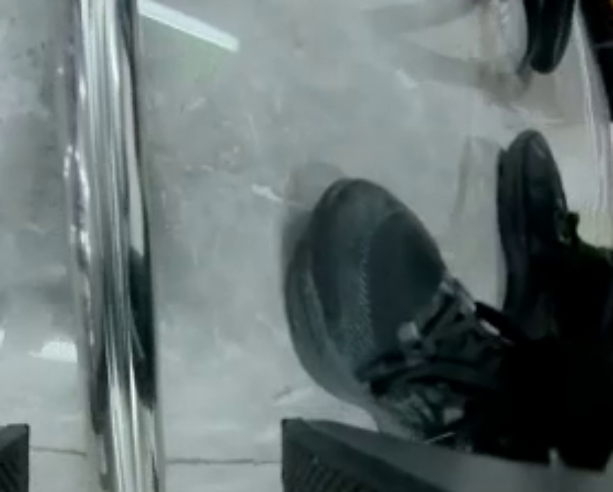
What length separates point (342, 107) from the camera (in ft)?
0.781

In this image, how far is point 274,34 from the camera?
0.200m

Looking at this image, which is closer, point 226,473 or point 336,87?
point 226,473

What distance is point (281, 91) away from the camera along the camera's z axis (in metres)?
0.202

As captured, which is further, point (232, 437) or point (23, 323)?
point (232, 437)

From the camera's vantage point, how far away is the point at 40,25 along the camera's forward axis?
0.359ft

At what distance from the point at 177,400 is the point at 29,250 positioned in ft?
0.373

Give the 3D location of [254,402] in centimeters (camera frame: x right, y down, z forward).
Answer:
(-2.7, 9.7, 19.6)

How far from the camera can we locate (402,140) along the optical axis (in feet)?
0.932

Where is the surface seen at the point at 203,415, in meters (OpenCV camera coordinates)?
(-0.053, 0.099, 0.174)

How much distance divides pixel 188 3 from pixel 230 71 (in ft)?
0.155

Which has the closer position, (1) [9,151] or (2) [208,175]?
(1) [9,151]

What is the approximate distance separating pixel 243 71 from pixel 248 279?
121 mm

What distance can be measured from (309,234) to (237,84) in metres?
0.095

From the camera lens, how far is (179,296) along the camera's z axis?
0.162m

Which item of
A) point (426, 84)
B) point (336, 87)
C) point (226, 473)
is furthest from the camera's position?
point (426, 84)

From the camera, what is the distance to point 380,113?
266 mm

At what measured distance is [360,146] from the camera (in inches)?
9.81

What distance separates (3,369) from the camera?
0.333 ft

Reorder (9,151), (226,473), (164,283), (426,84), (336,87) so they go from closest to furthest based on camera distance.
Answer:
1. (9,151)
2. (164,283)
3. (226,473)
4. (336,87)
5. (426,84)

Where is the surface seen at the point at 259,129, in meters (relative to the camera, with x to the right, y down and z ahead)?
(-0.024, -0.068, 0.192)

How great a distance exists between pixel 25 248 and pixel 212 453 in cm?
16.3

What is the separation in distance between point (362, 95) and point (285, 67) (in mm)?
71
